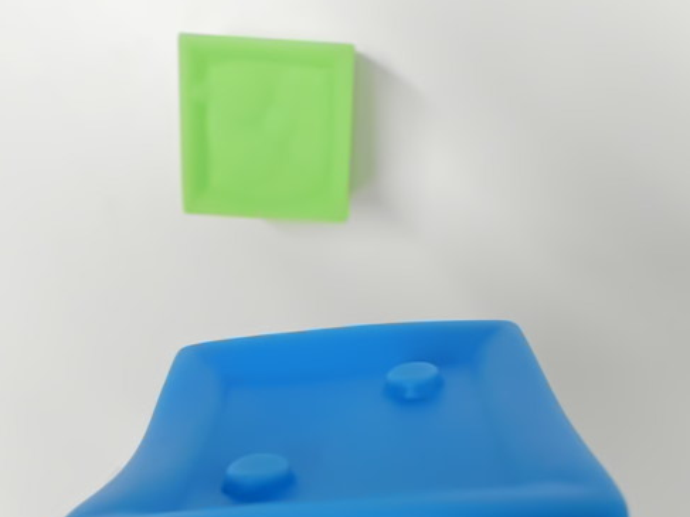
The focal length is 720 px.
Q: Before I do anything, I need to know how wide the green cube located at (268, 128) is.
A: 5.4 centimetres
